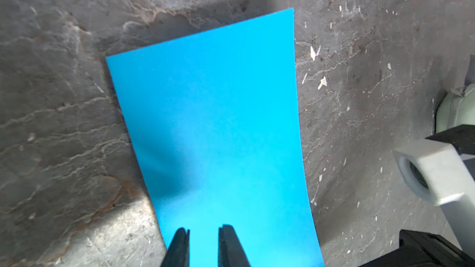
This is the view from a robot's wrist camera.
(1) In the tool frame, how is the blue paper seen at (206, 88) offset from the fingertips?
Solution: Right 0.2 cm / up 5.0 cm / forward 3.1 cm.
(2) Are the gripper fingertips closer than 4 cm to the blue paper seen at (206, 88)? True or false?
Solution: False.
